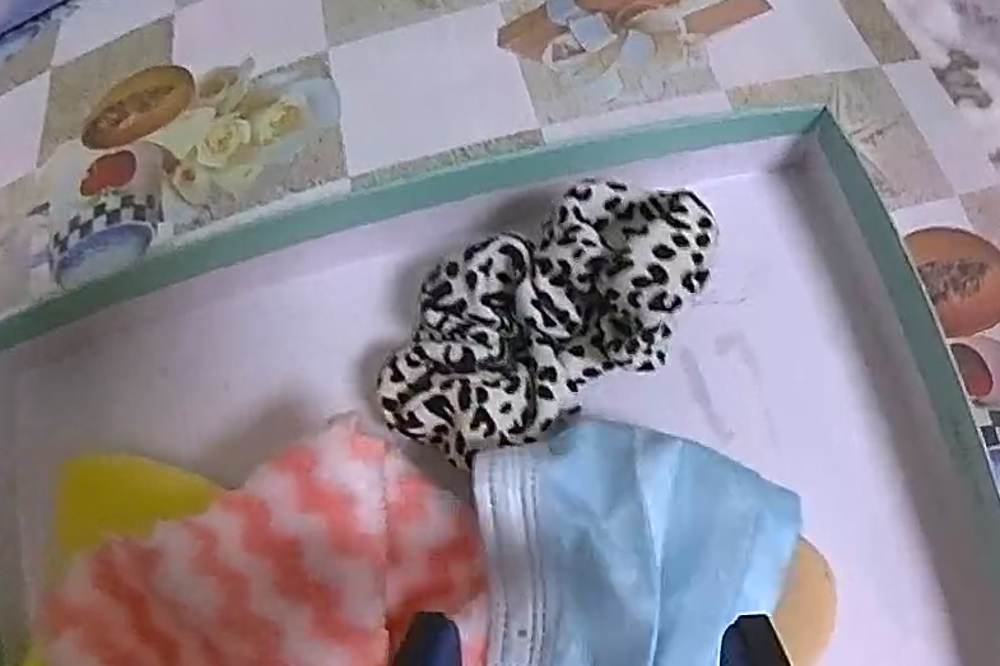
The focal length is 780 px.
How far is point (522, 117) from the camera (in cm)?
24.8
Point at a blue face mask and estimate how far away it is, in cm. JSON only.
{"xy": [632, 563], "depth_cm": 17.4}
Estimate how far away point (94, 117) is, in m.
0.254
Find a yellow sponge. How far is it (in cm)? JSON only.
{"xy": [112, 485], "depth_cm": 17.9}
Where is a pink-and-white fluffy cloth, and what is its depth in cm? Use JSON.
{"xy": [240, 613], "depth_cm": 15.4}
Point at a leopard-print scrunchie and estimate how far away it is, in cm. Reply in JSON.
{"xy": [554, 321], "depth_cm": 19.8}
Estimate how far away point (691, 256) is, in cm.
17.9
